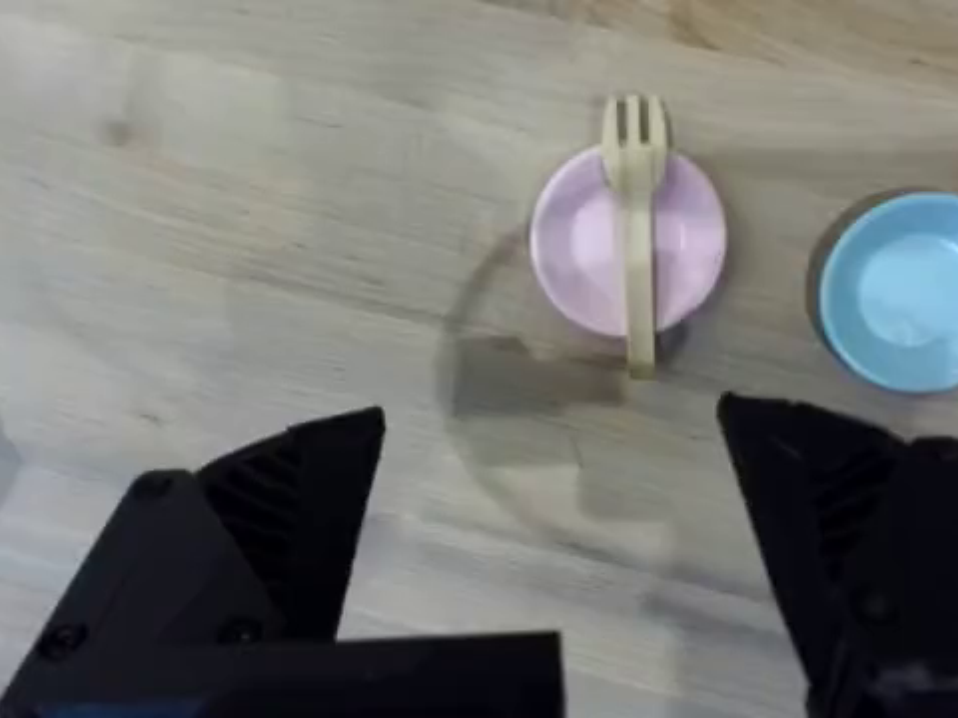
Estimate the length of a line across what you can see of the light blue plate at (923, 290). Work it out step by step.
True span ≈ 8.1 cm
Opposite edges: (919, 190), (919, 393)
Span in pixels = 393 - 190 = 203 px
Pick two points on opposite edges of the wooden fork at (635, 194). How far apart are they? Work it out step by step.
True span ≈ 11.6 cm
Opposite edges: (635, 94), (635, 377)
Span in pixels = 377 - 94 = 283 px
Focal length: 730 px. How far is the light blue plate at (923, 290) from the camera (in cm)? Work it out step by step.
Depth = focal length · true span / span in pixels = 730 · 8.1 / 203 = 29.1 cm
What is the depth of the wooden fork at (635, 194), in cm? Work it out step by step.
Depth = focal length · true span / span in pixels = 730 · 11.6 / 283 = 29.9 cm
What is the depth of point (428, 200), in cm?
31.3
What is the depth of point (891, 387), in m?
0.305
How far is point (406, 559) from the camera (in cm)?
34.3
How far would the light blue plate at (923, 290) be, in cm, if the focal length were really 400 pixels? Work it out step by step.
Depth = focal length · true span / span in pixels = 400 · 8.1 / 203 = 16.0 cm
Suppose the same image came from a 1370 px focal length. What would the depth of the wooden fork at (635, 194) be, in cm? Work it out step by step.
Depth = focal length · true span / span in pixels = 1370 · 11.6 / 283 = 56.2 cm
